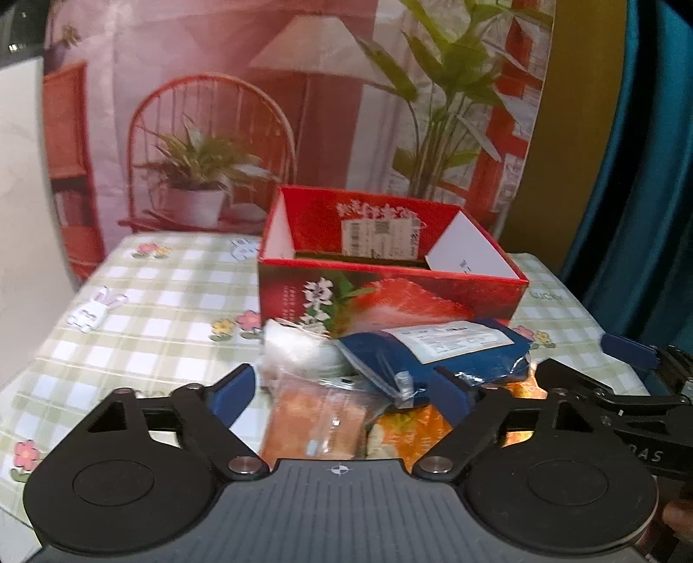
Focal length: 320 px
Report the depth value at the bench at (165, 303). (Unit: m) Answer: It's 0.397 m away.
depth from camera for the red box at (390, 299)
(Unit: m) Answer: Around 0.320 m.
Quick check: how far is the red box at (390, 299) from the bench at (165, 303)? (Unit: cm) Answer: Roughly 29.9 cm in a straight line.
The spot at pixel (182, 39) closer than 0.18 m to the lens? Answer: no
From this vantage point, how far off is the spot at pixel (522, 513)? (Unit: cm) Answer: It's 4.0 cm away.
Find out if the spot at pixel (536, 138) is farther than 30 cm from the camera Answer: yes
